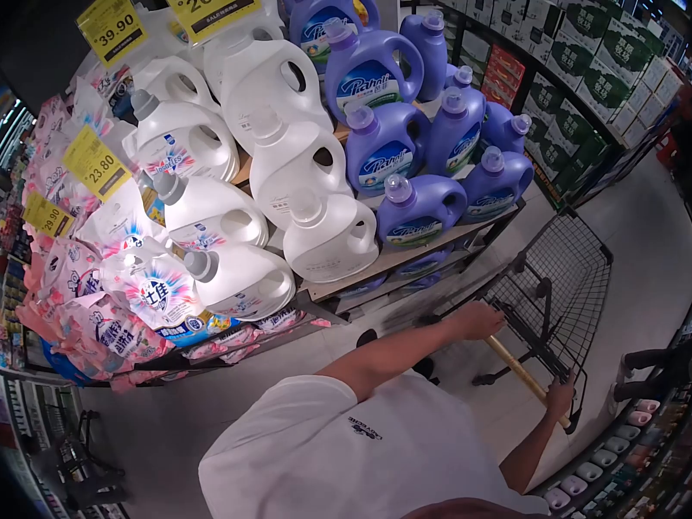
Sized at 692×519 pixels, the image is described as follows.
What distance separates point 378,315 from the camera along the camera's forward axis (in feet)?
5.112

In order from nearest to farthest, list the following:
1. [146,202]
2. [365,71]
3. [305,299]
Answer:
1. [365,71]
2. [146,202]
3. [305,299]

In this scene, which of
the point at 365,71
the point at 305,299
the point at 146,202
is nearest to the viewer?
the point at 365,71

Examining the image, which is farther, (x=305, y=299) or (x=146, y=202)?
(x=305, y=299)

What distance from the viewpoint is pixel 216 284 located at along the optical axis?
49.9 cm

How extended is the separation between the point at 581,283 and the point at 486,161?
1028 mm

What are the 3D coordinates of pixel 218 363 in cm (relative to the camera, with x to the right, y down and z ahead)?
(-80.0, 64.2, 143.0)

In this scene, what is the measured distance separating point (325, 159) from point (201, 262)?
13.74 inches

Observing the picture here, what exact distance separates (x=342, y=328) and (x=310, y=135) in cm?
126.4

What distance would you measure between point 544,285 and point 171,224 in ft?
5.932

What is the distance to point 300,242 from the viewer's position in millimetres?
509

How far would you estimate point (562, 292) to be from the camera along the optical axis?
100.2 centimetres

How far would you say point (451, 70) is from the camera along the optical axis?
2.081ft

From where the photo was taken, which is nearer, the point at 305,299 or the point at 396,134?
the point at 396,134

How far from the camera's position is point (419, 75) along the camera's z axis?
0.510 metres

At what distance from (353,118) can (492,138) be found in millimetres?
457

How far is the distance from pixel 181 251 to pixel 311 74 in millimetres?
536

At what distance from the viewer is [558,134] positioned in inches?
48.15

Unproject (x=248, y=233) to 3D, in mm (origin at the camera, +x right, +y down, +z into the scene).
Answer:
(-243, -63, 633)

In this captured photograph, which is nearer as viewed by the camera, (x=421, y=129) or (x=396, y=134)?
(x=396, y=134)

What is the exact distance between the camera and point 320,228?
0.474m

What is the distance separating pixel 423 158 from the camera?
65.8cm

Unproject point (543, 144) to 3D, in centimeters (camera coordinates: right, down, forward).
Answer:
(146.0, -85.8, 144.4)
